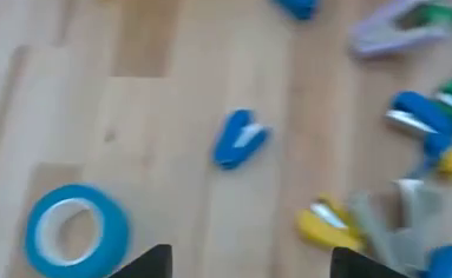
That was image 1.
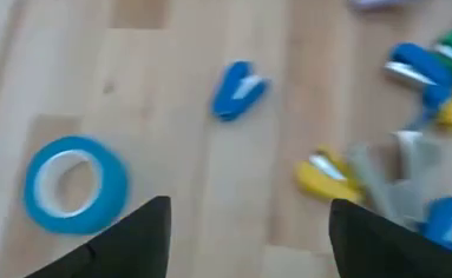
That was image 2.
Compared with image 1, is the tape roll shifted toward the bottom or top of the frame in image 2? top
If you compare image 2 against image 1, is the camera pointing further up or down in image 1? up
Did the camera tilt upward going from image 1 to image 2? no
